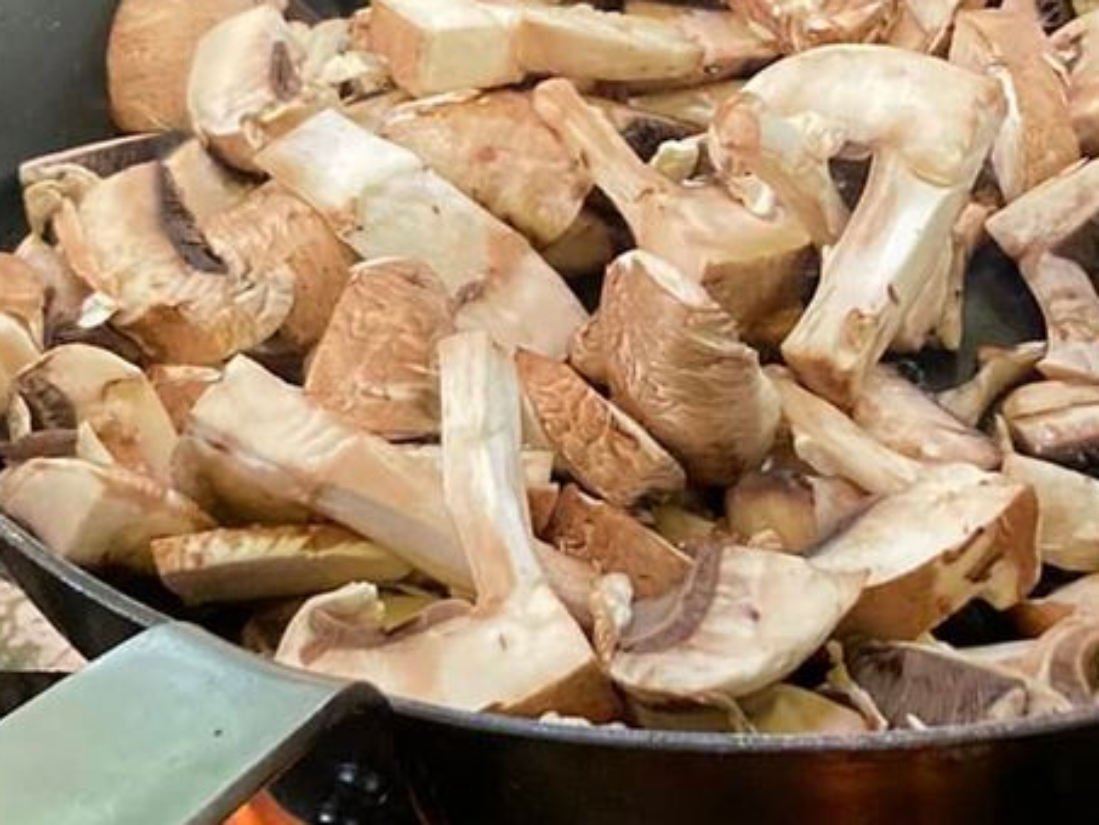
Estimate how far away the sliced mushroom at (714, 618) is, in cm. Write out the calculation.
Opposite edges: (628, 702), (817, 566)
True size ≈ 4.0 cm
Size in the image = √((817 - 628)² + (702 - 566)²) = 233 px
Focal length ≈ 3140 px
Distance = focal length · true size / size in the image = 3140 · 4.0 / 233 = 53.9 cm
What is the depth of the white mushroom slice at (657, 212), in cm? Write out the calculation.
Opposite edges: (535, 87), (801, 308)
True size ≈ 7.2 cm
Size in the image = √((801 - 535)² + (308 - 87)²) = 346 px
Distance = focal length · true size / size in the image = 3140 · 7.2 / 346 = 65.3 cm
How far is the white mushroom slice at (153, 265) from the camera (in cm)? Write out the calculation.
Opposite edges: (64, 177), (265, 351)
True size ≈ 5.4 cm
Size in the image = √((265 - 64)² + (351 - 177)²) = 266 px
Distance = focal length · true size / size in the image = 3140 · 5.4 / 266 = 63.7 cm
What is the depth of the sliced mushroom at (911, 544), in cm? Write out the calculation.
Opposite edges: (821, 569), (1029, 486)
True size ≈ 4.0 cm
Size in the image = √((1029 - 821)² + (569 - 486)²) = 224 px
Distance = focal length · true size / size in the image = 3140 · 4.0 / 224 = 56.1 cm
